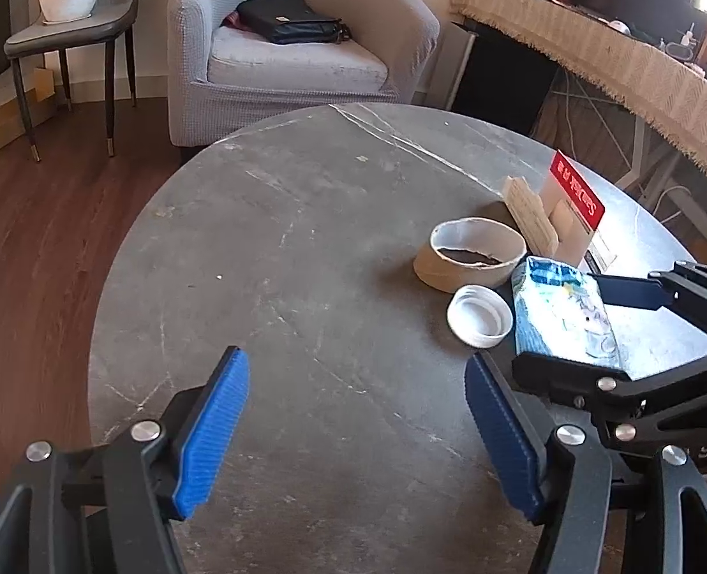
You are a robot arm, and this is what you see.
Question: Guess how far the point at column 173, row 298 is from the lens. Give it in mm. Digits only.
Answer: 156

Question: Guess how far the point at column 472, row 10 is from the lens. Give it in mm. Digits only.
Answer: 1217

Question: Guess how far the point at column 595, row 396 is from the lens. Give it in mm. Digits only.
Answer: 119

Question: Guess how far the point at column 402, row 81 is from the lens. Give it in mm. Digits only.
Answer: 954

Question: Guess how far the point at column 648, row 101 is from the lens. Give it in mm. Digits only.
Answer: 658

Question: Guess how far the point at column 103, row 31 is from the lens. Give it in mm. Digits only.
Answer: 737

